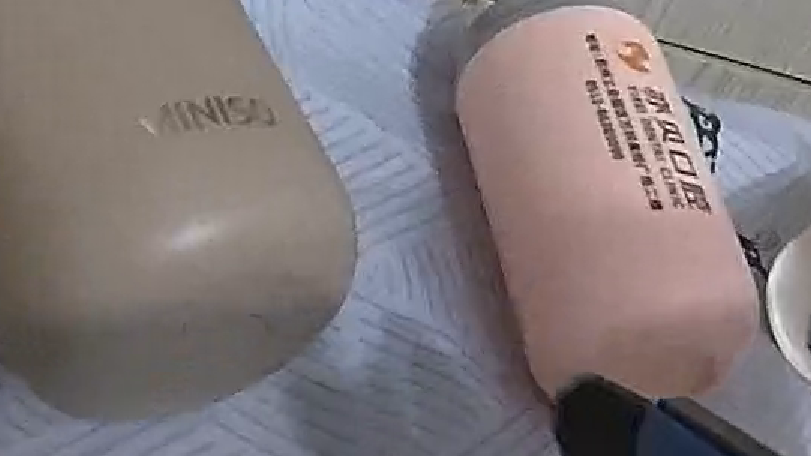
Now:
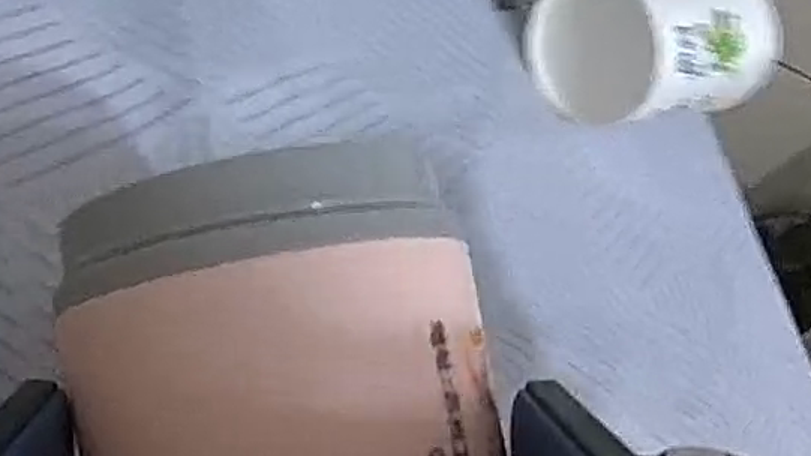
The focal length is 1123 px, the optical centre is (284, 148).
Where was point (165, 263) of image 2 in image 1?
out of view
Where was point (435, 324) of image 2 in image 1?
out of view
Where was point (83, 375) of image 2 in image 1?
out of view
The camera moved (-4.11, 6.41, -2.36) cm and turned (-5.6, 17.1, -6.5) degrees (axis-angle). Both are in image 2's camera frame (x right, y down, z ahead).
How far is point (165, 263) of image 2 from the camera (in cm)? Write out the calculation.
Match in image 1: out of view, so can't triangulate
Depth by eye ≈ 13.0 cm
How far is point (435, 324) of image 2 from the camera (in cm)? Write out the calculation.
Match in image 1: out of view, so can't triangulate
Depth by eye ≈ 13.3 cm
